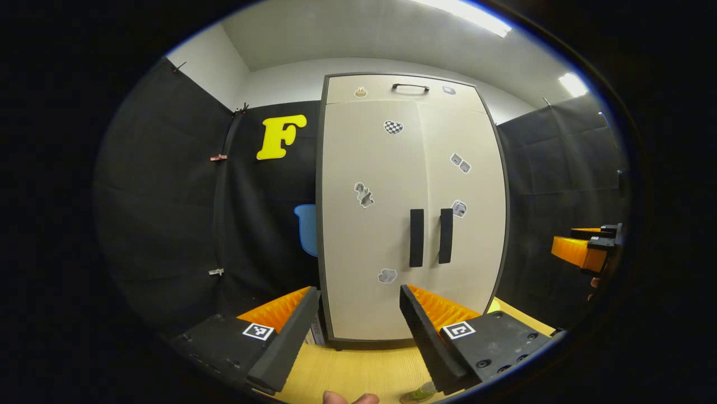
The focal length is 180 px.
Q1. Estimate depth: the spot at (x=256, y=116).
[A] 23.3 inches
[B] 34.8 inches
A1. B

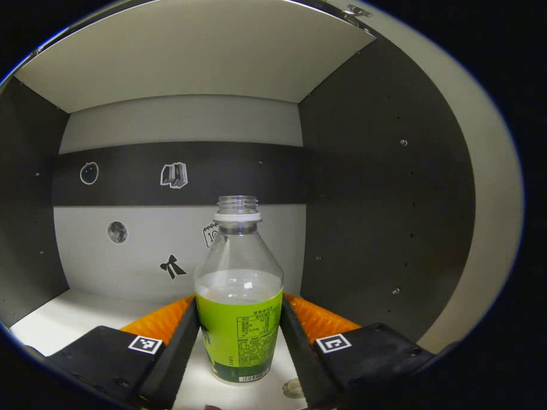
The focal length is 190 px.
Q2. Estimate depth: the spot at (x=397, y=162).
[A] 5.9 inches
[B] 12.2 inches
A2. A

